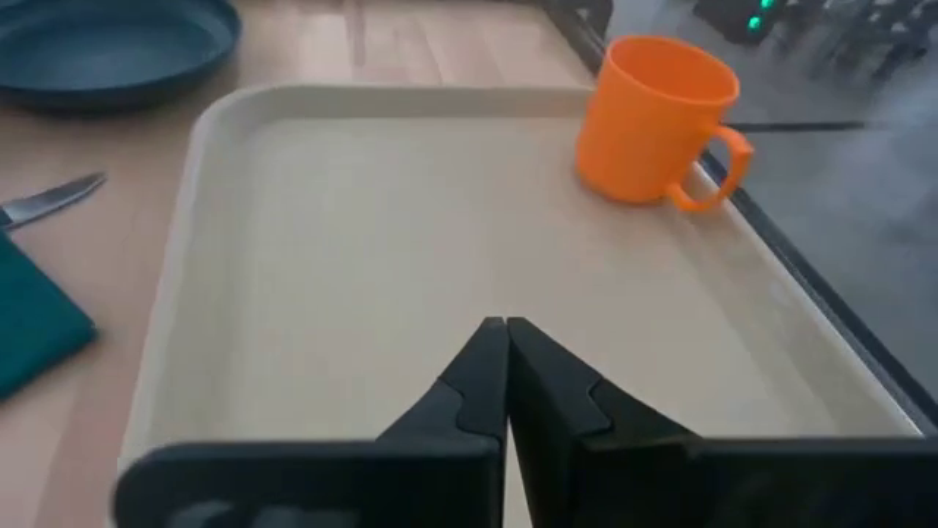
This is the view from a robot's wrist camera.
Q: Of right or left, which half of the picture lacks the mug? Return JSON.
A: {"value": "left"}
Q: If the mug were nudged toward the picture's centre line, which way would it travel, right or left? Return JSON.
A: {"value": "left"}
